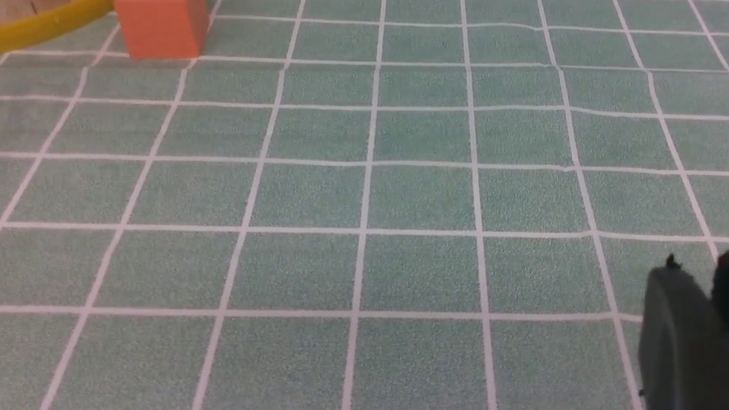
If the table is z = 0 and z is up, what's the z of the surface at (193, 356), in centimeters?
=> 0.0 centimeters
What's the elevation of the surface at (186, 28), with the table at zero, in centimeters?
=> 1.8 centimeters
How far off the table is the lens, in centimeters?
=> 21.0 centimeters
